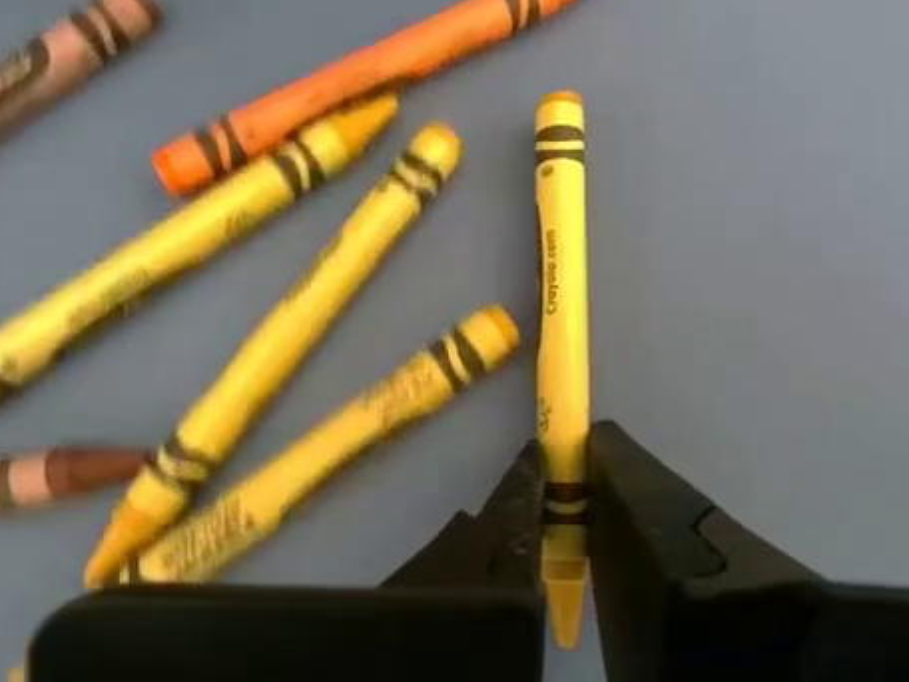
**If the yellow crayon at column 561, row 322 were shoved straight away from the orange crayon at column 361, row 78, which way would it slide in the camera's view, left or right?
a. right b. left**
a.

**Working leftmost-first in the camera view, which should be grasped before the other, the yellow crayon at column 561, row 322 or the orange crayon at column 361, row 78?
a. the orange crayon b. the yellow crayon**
a.

